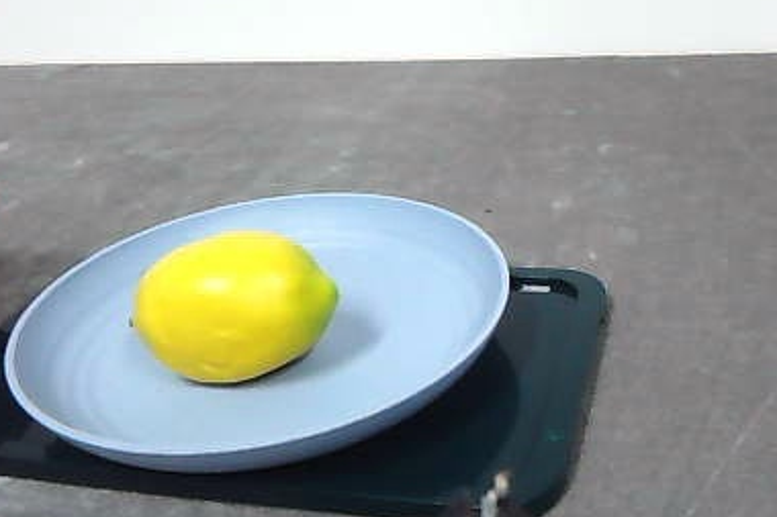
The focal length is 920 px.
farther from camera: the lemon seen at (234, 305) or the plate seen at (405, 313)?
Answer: I'd go with the plate.
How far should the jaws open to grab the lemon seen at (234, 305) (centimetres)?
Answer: Approximately 7.3 centimetres.
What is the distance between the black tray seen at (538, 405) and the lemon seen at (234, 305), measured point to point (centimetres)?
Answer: 11.9 centimetres
